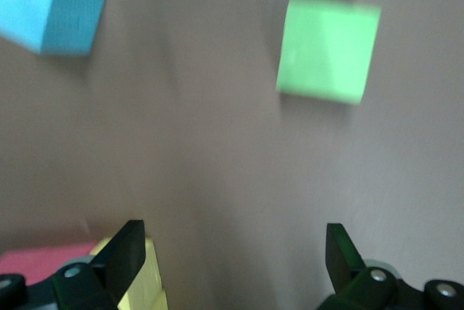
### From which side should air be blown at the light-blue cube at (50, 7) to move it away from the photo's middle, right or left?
Right

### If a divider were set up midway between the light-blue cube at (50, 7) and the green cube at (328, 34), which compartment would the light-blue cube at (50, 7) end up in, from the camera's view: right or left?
Left

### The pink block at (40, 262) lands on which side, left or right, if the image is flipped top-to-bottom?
Left

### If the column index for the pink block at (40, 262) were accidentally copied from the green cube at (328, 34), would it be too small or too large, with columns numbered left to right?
Too large

